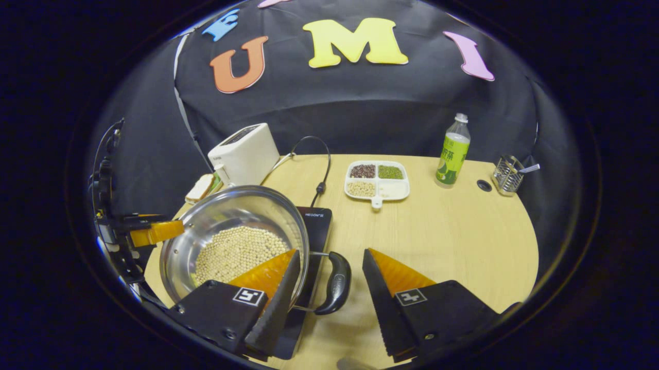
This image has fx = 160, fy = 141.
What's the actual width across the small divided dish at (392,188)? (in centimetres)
16.5 cm
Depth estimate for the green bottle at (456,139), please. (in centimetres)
I'd say 27.5 cm.
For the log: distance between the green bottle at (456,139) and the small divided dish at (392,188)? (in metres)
Roughly 0.209 m.
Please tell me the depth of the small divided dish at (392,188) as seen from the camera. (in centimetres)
The camera is 38.1 cm from the small divided dish at (392,188).
